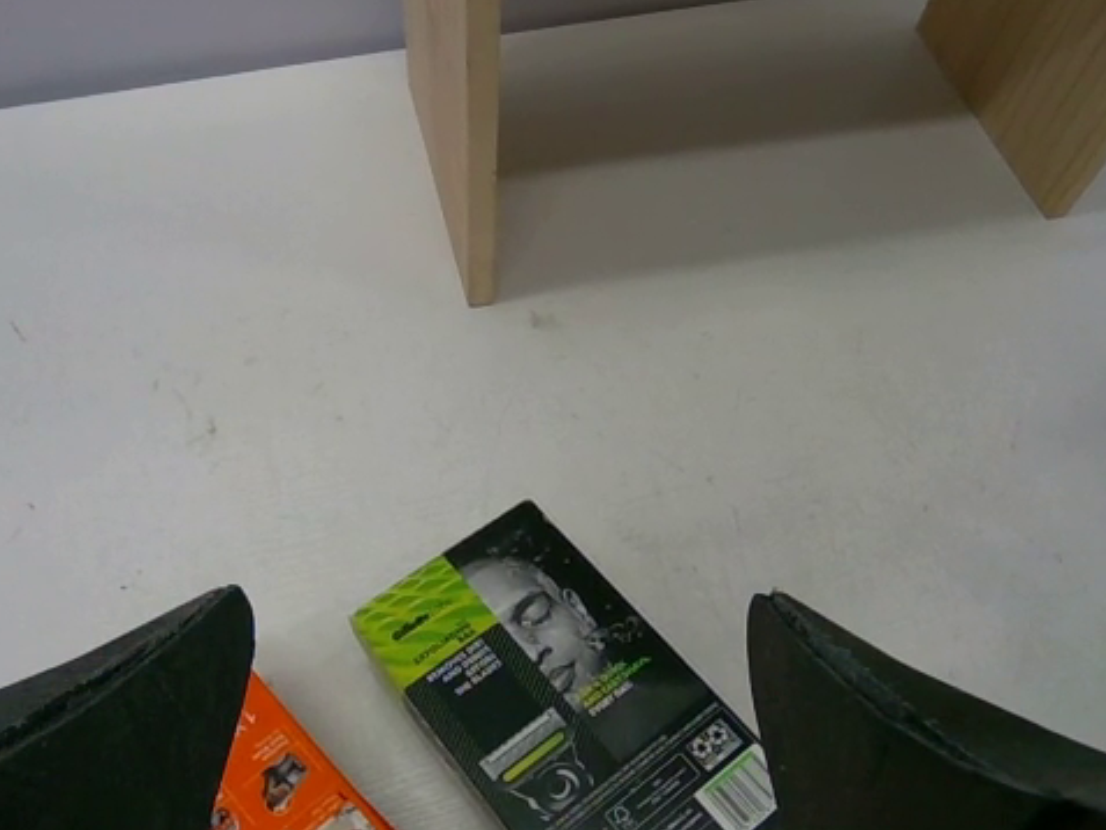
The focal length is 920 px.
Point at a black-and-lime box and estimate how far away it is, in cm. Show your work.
Position in the image: (613, 763)
Edge pixels: (491, 805), (682, 662)
Size in pixels = sqrt((682 - 491)^2 + (805 - 662)^2) = 239 px
Actual size: about 9.3 cm
Distance from the camera = focal length * actual size / size in pixels = 920 * 9.3 / 239 = 35.8 cm
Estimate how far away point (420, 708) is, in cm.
35.8
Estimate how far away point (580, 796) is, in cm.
33.5
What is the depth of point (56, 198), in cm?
55.5
